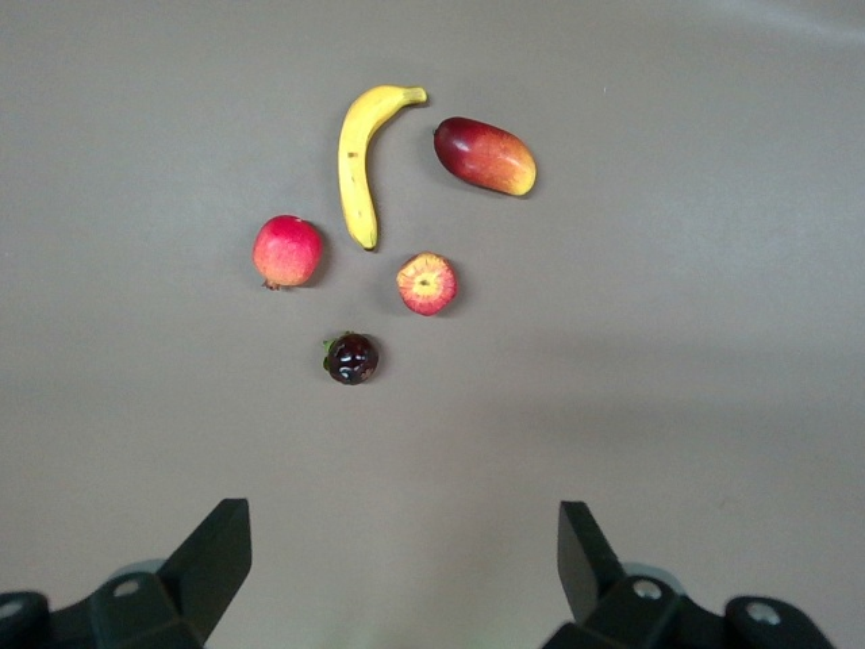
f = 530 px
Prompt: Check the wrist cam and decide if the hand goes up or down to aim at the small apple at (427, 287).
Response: up

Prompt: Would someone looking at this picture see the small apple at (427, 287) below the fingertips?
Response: no

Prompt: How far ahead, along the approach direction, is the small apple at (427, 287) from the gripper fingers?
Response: 41.6 cm

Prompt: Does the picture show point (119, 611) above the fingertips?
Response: no

